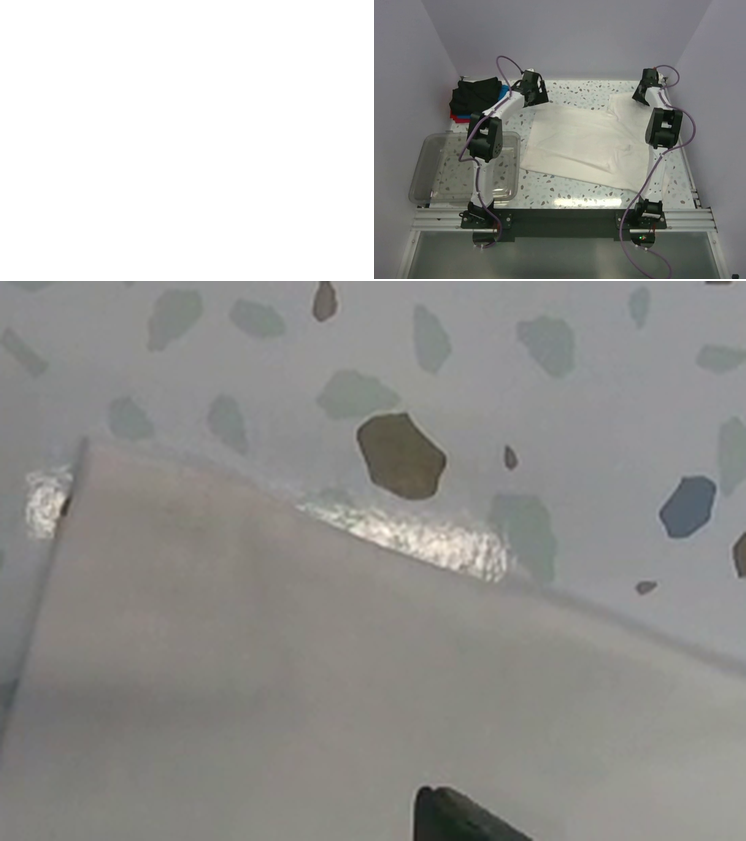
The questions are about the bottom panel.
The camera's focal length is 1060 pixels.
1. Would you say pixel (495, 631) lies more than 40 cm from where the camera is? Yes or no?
No
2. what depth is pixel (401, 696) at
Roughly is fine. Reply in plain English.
It's about 23 cm away.
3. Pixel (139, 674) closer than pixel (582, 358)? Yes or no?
Yes
